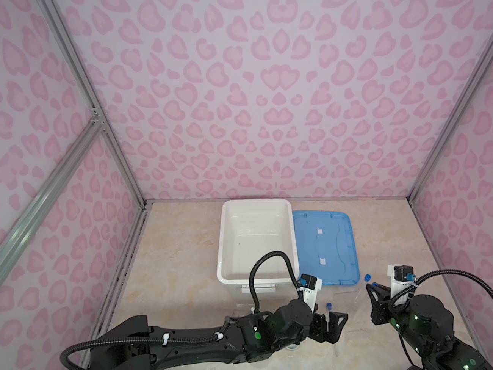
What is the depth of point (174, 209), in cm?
121.1
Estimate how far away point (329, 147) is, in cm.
107.9
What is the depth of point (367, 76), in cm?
88.2
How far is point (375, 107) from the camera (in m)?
0.959
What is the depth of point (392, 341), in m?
0.856
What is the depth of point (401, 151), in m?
1.090
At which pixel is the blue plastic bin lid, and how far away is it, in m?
(326, 250), 1.063 m
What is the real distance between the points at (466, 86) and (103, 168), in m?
1.236
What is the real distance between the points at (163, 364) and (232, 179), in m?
0.845
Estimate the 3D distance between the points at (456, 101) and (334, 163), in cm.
43.6
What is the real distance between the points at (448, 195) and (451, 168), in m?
0.099
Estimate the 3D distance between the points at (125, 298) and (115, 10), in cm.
84.4
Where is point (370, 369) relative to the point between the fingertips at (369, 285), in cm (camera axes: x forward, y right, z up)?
6.9, 2.7, -25.5
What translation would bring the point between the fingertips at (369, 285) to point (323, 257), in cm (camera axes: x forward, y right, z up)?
30.4, -5.5, 3.7
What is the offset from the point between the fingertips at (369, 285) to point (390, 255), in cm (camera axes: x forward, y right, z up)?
31.4, 19.8, 4.3
